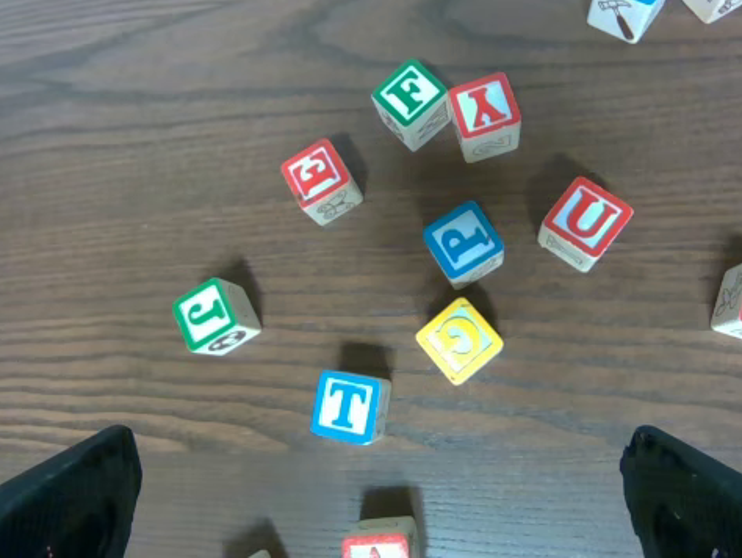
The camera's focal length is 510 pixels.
(1) Find the gripper displacement, left-right and up-down in the camera view, that aligns it with the pale block at (631, 18).
Options: left by 131 millimetres and down by 77 millimetres | right by 131 millimetres and down by 77 millimetres | left by 131 millimetres and up by 77 millimetres | right by 131 millimetres and up by 77 millimetres
Solution: right by 131 millimetres and up by 77 millimetres
(2) Is the target, the yellow cube at (461, 340), left or right of where the fingers are?
Options: right | left
Solution: right
(3) side-to-side offset of the blue-edged cube at (464, 243) from fingertips
Options: right by 42 millimetres | left by 42 millimetres
Solution: right by 42 millimetres
(4) Report the distance the yellow cube at (461, 340) lies ahead of the fingertips along the gripper's heading.
Options: 255 millimetres | 126 millimetres
Solution: 126 millimetres
